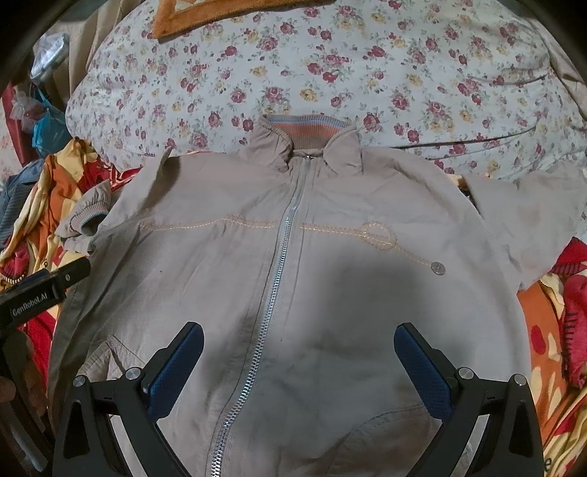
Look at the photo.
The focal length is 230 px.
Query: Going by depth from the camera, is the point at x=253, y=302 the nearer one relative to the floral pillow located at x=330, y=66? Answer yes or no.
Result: yes
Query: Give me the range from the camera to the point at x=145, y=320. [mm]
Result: roughly 155 millimetres
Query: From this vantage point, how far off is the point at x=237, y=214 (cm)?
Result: roughly 23.2 centimetres
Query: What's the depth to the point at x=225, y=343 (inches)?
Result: roughly 5.6 inches
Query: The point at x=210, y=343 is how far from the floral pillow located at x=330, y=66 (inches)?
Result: roughly 15.7 inches
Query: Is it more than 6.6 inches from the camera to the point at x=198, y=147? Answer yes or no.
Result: yes
